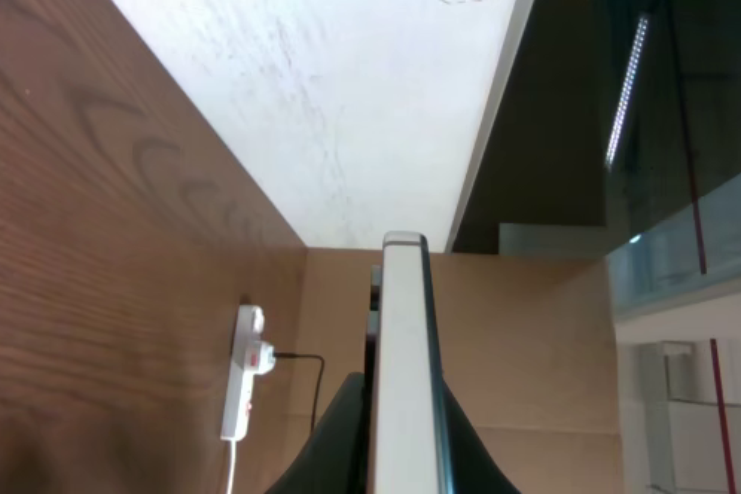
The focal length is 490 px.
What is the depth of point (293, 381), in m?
1.161
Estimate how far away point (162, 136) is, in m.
0.525
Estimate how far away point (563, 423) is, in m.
1.093
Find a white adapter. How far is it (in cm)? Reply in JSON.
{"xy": [253, 354], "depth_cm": 74.4}
